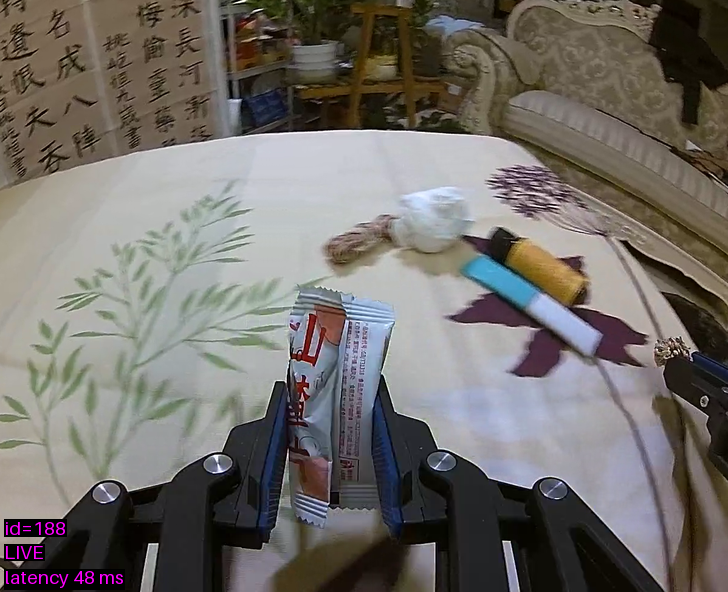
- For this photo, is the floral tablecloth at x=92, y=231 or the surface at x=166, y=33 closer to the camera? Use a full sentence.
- Between the surface at x=166, y=33 and the floral tablecloth at x=92, y=231, the nearer to the camera turns out to be the floral tablecloth at x=92, y=231.
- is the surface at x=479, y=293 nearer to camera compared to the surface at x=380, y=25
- yes
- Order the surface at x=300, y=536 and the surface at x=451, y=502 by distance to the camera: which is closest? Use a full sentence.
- Of the surface at x=451, y=502 and the surface at x=300, y=536, the one nearer the lens is the surface at x=451, y=502.
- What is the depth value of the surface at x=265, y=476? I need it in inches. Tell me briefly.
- The camera depth at the surface at x=265, y=476 is 2.9 in.
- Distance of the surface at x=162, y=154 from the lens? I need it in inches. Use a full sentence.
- Relative to the camera, the surface at x=162, y=154 sits at a depth of 13.5 in.
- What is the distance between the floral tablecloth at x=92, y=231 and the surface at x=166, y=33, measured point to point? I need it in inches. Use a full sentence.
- The estimated distance from the surface at x=166, y=33 to the floral tablecloth at x=92, y=231 is 29.5 in.
